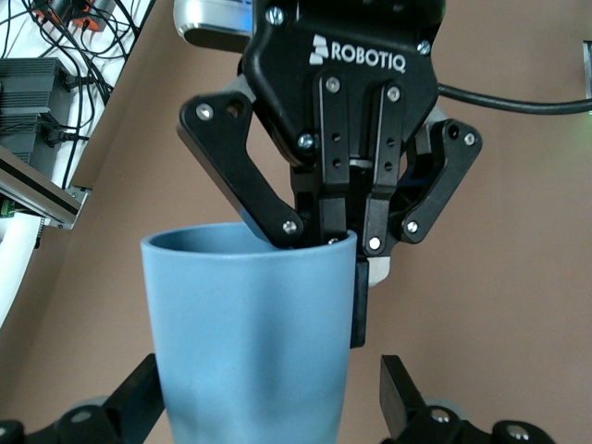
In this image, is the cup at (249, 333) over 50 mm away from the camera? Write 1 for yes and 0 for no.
1

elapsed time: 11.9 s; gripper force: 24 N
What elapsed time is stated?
11.9 s

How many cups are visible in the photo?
One cup

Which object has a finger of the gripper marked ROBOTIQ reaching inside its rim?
The blue cup

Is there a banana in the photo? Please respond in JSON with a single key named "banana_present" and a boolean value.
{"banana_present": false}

